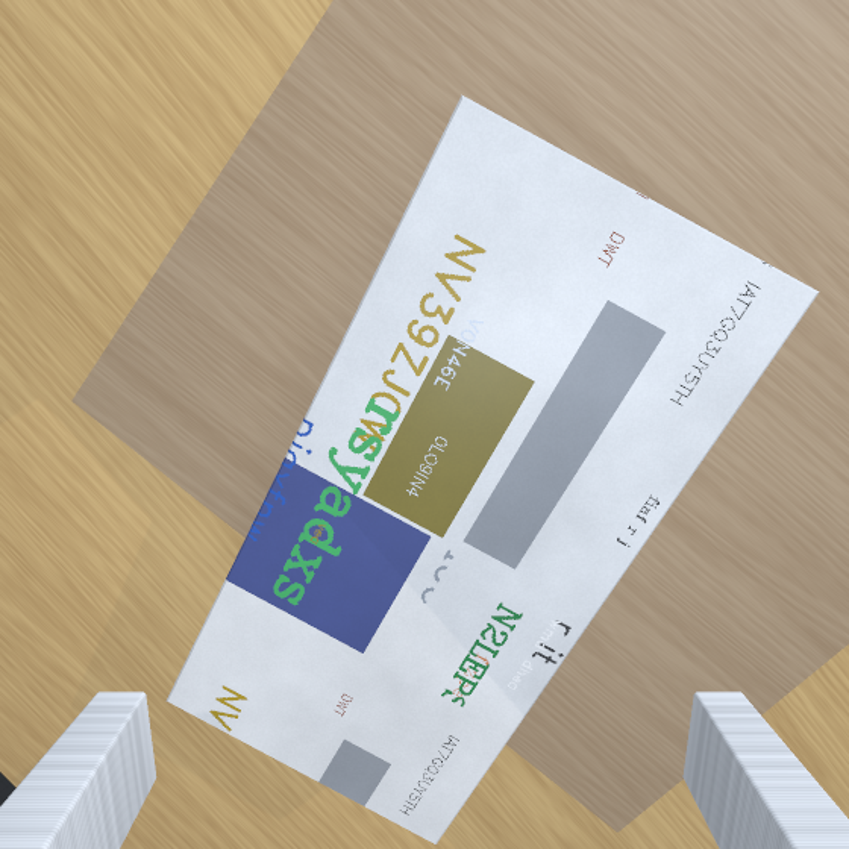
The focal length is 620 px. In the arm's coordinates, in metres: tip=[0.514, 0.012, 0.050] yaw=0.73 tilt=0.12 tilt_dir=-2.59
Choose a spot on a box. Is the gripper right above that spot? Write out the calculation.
Box: pixel (478, 469)
Going straight down, the gripper lands at: (461, 488)
Error right in the picture ≈ 0.005 m
Error up in the picture ≈ 0.007 m
Picture right, in the arm's axes = (cos(yaw), sin(yaw)) = (cos(0.73), sin(0.73)) = (0.745, 0.667)
Picture up, in the arm's axes = (-sin(yaw), cos(yaw)) = (-0.667, 0.745)
Move = error right × picture right + error up × picture up = 0.005 × (0.745, 0.667) + 0.007 × (-0.667, 0.745) = (-0.001, 0.009) m
New position = tip + move = (0.514, 0.012) + (-0.001, 0.009) = (0.513, 0.021) m
Distance to move = √((-0.001)² + 0.009²) = 0.009 m
Lined up (within 0.02 m)? 0.009 < 0.02, so yes
